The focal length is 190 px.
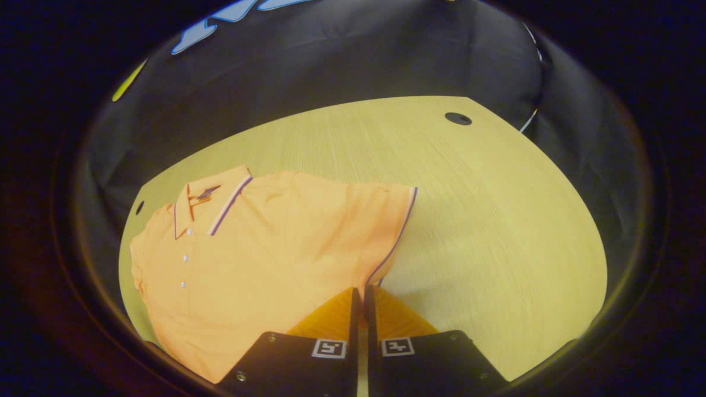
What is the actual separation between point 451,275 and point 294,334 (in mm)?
120

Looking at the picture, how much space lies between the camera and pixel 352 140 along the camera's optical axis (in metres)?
0.27

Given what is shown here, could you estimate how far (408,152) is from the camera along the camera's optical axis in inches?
9.25

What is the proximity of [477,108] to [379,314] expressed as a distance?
0.48m

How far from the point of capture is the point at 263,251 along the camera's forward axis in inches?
6.71

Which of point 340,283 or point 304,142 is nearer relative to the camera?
point 340,283

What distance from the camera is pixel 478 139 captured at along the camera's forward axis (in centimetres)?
23.6

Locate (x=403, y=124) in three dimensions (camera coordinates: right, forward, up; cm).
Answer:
(8.3, 28.9, 14.2)

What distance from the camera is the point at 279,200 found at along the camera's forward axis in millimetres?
212

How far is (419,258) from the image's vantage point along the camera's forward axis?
0.14 metres

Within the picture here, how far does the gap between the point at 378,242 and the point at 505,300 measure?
0.425 feet

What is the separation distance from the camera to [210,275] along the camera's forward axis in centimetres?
15.2

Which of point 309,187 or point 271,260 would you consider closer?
point 271,260

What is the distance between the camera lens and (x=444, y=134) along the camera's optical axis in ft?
0.84

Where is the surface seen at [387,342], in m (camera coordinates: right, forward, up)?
(0.014, 0.059, -0.072)

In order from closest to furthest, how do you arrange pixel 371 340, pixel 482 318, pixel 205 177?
1. pixel 371 340
2. pixel 482 318
3. pixel 205 177

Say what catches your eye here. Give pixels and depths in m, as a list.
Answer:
- sleeve (360, 227): 0.171 m

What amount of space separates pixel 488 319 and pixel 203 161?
22.10 inches
